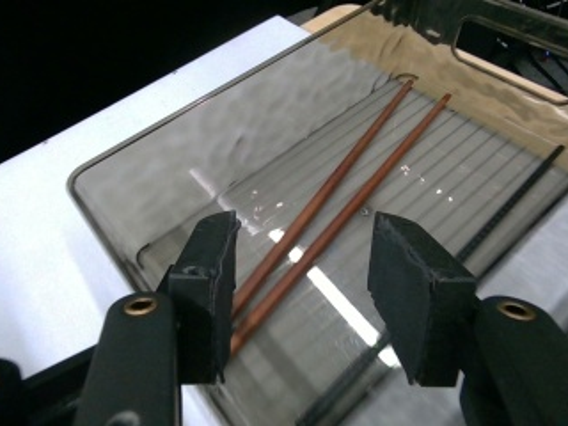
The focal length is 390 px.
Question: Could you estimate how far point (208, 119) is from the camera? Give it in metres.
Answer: About 0.213 m.

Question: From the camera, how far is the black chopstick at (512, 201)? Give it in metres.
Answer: Somewhere near 0.237 m.

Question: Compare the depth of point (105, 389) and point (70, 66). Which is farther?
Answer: I think point (70, 66).

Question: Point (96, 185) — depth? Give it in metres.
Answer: The depth is 0.187 m.

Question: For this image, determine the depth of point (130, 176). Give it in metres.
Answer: I'd estimate 0.200 m.

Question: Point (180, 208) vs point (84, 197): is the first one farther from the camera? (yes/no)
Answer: yes

